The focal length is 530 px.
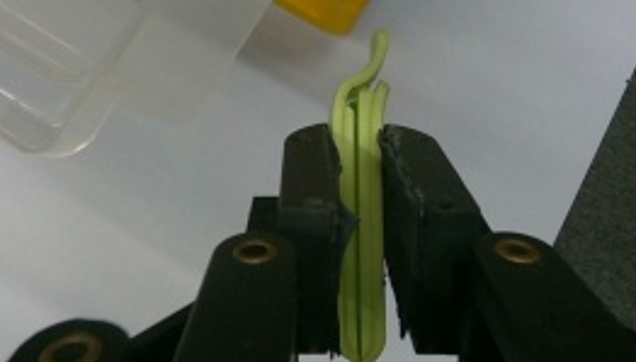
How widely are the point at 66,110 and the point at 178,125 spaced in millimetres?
57

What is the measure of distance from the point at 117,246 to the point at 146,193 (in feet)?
0.097

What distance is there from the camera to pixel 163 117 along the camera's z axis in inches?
10.53

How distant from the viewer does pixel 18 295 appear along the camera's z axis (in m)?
0.259

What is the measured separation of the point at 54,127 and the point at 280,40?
0.404ft

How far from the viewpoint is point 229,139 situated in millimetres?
270

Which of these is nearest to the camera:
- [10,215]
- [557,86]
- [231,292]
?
[231,292]

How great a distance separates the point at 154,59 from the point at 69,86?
0.045 meters

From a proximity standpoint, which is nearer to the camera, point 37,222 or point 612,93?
point 37,222

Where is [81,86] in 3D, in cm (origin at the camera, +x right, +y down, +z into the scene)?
(-12.1, -4.8, 26.4)

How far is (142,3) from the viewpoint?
26.8 cm

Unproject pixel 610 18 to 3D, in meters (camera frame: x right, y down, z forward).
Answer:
(0.164, -0.091, 0.290)

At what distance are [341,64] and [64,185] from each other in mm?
154

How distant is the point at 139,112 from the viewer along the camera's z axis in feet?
0.874

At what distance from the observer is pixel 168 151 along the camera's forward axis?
26.7 cm

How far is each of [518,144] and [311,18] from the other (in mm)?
129

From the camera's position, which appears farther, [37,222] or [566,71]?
[566,71]

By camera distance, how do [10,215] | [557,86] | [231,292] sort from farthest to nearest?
[557,86] > [10,215] > [231,292]

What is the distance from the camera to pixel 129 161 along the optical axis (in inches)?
10.45

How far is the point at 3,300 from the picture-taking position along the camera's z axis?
258mm

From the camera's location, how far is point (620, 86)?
0.947 feet

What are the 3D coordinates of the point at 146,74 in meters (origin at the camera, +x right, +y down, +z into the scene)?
(-0.088, -0.055, 0.266)

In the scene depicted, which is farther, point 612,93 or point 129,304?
point 612,93
